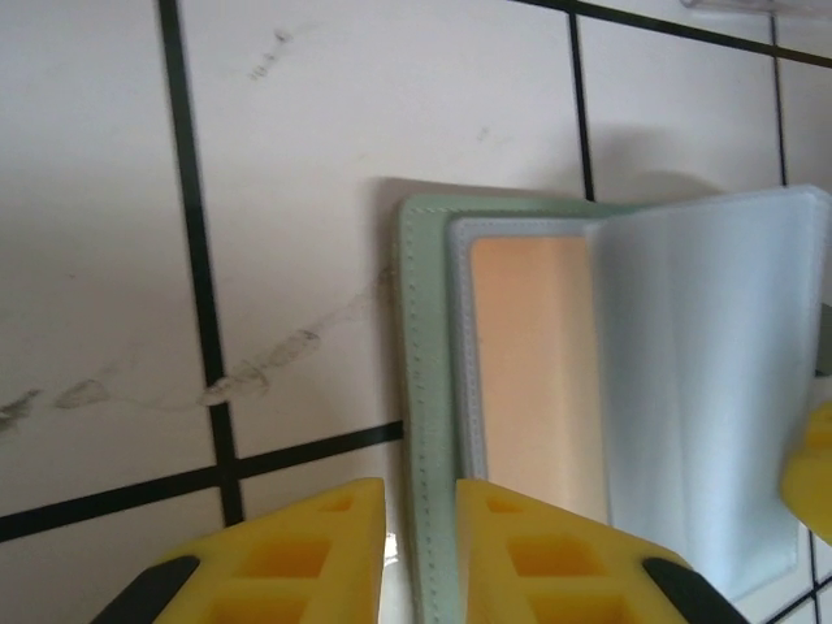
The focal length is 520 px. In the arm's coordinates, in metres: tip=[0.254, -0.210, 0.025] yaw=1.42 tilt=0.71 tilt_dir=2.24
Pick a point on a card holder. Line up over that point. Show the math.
Card holder: at (428, 391)
Where the gripper would land: (379, 479)
Offset right in the image: about 0.009 m
Offset up in the image: about 0.019 m
Image right, in the arm's axes = (cos(yaw), sin(yaw)) = (cos(1.42), sin(1.42)) = (0.150, 0.989)
Image up, in the arm's axes = (-sin(yaw), cos(yaw)) = (-0.989, 0.150)
Move = offset right * image right + offset up * image up = 0.009 * (0.150, 0.989) + 0.019 * (-0.989, 0.150) = (-0.017, 0.012) m
Target = tip + move = (0.254, -0.210) + (-0.017, 0.012) = (0.237, -0.198) m
Distance to move = sqrt((-0.017)^2 + 0.012^2) = 0.021 m
Lined up already (within 0.02 m)? 0.021 >= 0.02, so no
